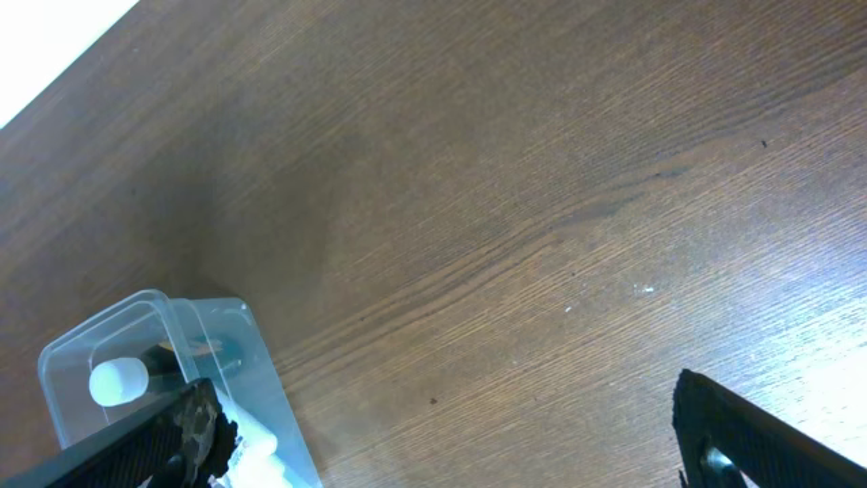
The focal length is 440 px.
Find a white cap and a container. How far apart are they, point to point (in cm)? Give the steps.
White cap: at (118, 377), depth ~ 29.1 cm
Container: at (206, 330), depth ~ 33.2 cm
Gap across the image ~ 4.5 cm
Depth gap = 33.2 - 29.1 = 4.1 cm
Distance = sqrt(gap across the image**2 + depth gap**2) = sqrt(4.5**2 + 4.1**2) = 6.1 cm
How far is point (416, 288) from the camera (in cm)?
35.6
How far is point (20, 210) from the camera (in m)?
0.481
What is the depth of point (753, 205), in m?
0.294
